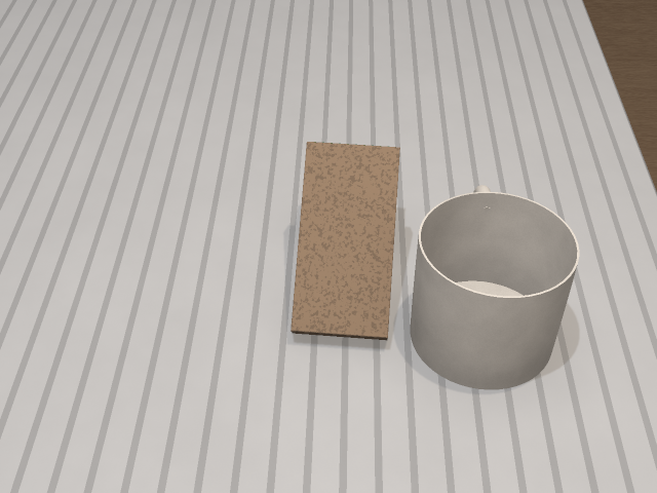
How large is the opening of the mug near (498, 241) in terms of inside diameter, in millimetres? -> About 93 mm.
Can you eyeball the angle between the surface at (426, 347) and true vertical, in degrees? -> About 1 degree.
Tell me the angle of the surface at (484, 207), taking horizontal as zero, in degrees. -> About 90 degrees.
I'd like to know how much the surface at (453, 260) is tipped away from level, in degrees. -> About 89 degrees.
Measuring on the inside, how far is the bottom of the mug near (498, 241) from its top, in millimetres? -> About 77 mm.
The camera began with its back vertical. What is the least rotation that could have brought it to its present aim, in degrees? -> About 42 degrees.
